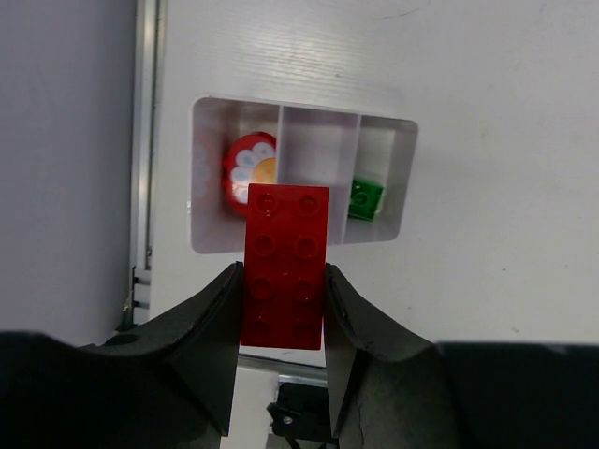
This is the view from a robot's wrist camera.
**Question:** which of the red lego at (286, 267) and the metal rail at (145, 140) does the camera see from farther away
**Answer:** That would be the metal rail.

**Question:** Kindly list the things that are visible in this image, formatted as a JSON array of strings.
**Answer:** ["red toy brick", "small green brick", "red round object with a flower design", "white three-compartment container", "black gripper fingers", "metal rail", "white surface"]

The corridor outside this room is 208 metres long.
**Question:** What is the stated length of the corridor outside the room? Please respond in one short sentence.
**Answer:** The corridor is 208 metres long.

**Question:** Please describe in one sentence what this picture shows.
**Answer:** A black gripper holds a red toy brick above a white three-compartment container, which holds a red round object with a flower design and a small green brick, on a white surface.

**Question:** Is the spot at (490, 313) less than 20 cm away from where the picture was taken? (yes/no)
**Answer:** No.

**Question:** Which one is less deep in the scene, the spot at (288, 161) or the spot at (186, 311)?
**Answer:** It's the spot at (186, 311).

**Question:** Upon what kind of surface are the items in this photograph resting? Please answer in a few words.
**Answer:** A plain white tabletop.

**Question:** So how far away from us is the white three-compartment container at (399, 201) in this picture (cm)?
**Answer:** Around 29.2 cm.

